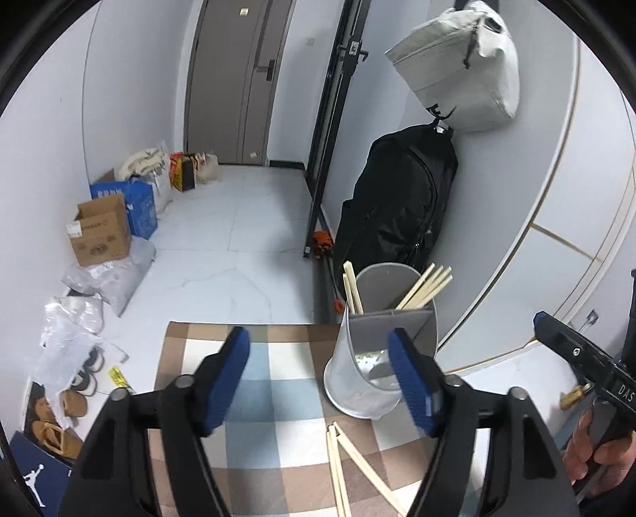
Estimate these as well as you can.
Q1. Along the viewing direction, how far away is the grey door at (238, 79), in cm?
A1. About 157.9cm.

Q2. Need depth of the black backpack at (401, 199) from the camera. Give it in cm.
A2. About 41.1cm.

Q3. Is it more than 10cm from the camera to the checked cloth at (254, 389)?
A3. Yes.

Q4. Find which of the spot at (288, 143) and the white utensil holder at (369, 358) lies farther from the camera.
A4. The spot at (288, 143).

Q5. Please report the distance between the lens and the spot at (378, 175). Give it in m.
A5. About 0.477m.

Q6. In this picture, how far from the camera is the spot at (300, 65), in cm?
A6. About 157.1cm.

